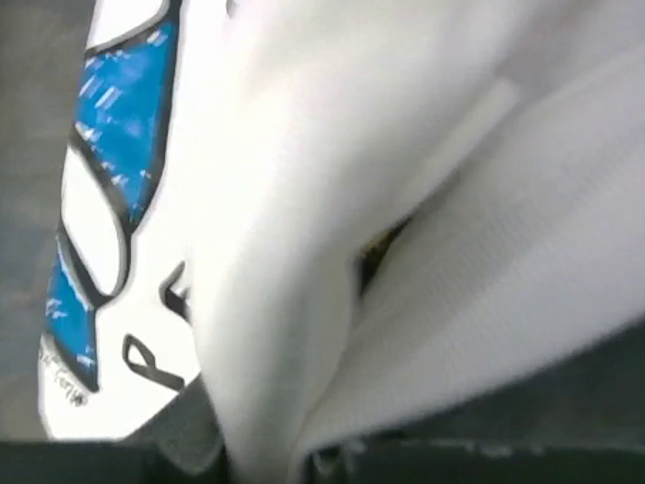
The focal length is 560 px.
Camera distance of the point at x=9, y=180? 37.9 centimeters
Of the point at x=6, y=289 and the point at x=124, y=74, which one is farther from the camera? the point at x=6, y=289
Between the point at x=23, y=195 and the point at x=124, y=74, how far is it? 22.5 centimeters
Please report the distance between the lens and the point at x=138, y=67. 17.8 centimeters
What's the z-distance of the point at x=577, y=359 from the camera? 12.6 centimeters
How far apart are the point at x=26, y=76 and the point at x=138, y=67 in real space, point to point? 23.0 centimeters
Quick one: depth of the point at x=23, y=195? 36.0 centimeters
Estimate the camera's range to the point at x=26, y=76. 35.5 centimeters
